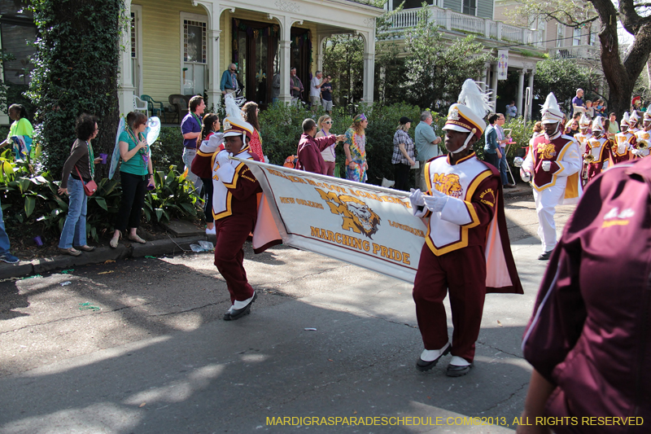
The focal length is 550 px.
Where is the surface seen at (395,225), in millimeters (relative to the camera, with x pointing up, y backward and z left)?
(-72, -4441, -558)

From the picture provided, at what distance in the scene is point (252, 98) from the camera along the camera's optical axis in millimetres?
19031

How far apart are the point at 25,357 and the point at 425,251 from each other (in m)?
3.34

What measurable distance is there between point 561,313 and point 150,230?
7624 mm

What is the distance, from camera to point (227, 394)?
387 centimetres

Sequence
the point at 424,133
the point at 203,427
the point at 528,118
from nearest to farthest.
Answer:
the point at 203,427
the point at 424,133
the point at 528,118

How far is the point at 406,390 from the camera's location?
3.94m

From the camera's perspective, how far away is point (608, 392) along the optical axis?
4.87 ft

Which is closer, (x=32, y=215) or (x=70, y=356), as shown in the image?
(x=70, y=356)

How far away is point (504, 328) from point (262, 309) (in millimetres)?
2384

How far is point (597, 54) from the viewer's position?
39.5m

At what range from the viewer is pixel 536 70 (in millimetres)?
34438

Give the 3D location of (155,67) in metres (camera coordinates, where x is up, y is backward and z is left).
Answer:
(4.41, -16.41, 5.05)

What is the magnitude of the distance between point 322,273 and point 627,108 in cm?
1909

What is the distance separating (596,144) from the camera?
12.9 metres

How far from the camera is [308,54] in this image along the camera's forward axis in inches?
801

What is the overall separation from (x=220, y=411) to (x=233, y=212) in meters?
2.08

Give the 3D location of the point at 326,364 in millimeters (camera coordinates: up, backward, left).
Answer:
(-1164, -4375, -10)

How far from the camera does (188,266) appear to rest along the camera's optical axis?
7422 mm

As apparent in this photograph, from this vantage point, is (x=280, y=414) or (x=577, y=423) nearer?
(x=577, y=423)

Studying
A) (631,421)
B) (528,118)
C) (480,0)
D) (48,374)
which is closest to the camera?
(631,421)

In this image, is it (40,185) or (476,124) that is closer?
(476,124)

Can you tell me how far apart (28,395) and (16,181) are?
4.90 metres
